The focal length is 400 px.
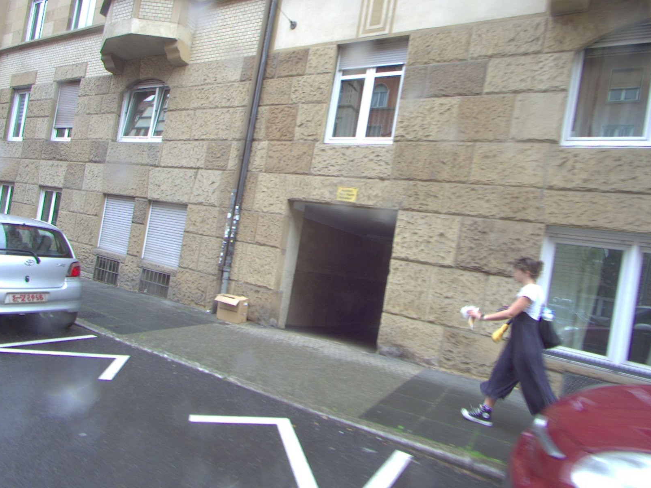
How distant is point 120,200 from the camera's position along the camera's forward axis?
10.3 meters

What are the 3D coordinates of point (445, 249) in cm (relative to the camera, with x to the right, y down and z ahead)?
(181, 7, 614)

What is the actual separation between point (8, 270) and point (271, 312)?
13.6 feet

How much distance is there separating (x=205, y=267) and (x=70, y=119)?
293 inches

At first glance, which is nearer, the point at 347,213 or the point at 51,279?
the point at 51,279

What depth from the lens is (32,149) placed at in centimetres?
1253

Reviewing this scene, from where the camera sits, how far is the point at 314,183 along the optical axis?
7.35 m

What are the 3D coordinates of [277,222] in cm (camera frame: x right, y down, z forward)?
(-92, -40, 766)

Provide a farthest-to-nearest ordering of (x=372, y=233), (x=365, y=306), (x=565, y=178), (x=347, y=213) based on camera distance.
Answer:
(x=365, y=306)
(x=372, y=233)
(x=347, y=213)
(x=565, y=178)

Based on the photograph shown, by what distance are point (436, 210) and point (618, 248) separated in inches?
92.0

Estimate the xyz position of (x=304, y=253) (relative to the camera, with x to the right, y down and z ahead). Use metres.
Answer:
(-0.49, 0.21, 9.50)

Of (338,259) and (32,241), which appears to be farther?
(338,259)

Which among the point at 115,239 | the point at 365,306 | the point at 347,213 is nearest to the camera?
the point at 347,213

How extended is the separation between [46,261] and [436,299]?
17.8 ft

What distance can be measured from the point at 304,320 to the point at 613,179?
6746 mm

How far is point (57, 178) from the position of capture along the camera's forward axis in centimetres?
1174

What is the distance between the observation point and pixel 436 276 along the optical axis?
616 centimetres

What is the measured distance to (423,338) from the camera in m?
6.17

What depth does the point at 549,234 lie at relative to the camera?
5.71 m

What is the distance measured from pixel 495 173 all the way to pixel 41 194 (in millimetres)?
13005

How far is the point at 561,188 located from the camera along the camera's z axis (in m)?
5.49

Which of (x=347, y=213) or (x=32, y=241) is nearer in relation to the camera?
(x=32, y=241)

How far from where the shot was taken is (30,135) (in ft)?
41.5
